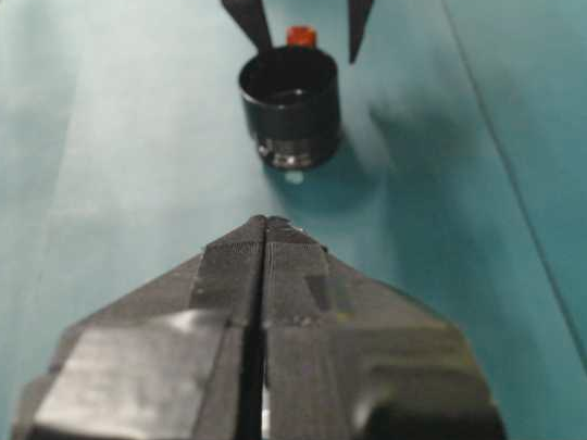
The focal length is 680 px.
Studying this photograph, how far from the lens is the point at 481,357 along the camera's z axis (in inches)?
15.44

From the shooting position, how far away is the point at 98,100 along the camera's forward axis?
59.6 centimetres

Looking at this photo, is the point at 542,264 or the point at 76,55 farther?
the point at 76,55

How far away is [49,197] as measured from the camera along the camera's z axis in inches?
20.54

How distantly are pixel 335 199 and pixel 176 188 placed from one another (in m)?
0.120

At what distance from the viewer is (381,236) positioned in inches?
18.09

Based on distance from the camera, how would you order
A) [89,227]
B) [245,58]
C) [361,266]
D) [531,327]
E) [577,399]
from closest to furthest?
[577,399]
[531,327]
[361,266]
[89,227]
[245,58]

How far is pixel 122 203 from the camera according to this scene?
20.01 inches

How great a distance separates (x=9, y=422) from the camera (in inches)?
15.55

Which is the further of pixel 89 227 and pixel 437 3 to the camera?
pixel 437 3

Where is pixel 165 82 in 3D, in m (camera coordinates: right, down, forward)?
(-0.112, -0.122, 0.603)

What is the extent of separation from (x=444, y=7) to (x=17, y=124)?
0.397m

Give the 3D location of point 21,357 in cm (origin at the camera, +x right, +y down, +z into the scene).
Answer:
(-17.2, 8.7, 42.5)

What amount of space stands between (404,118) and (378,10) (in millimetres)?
158

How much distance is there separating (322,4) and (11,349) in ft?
1.387

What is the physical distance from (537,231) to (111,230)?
29.6 centimetres

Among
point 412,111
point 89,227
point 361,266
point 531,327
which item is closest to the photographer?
point 531,327

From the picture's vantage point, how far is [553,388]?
14.70 inches

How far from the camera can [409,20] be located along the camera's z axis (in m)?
0.626

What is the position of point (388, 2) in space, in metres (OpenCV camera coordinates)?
(0.090, -0.206, 0.648)

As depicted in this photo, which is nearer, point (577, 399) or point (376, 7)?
point (577, 399)

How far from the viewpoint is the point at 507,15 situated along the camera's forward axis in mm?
615

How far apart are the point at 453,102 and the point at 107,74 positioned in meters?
0.309
